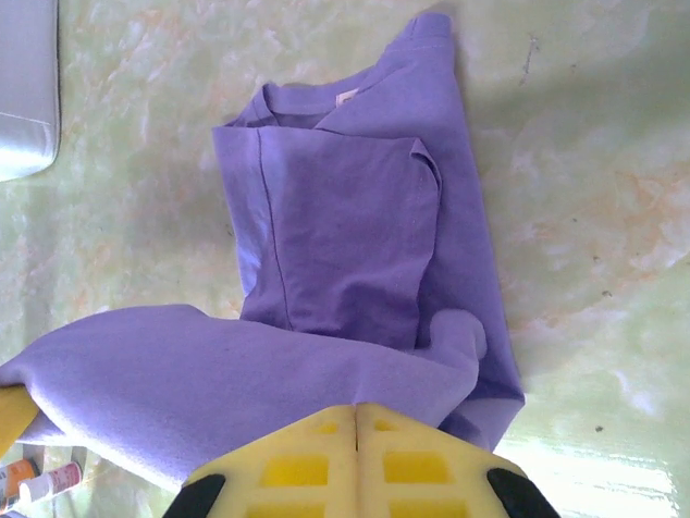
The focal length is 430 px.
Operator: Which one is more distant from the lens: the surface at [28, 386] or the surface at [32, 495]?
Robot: The surface at [32, 495].
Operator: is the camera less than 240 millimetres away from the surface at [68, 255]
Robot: Nope.
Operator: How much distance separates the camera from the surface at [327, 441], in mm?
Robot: 74 millimetres.
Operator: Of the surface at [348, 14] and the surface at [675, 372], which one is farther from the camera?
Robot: The surface at [348, 14].
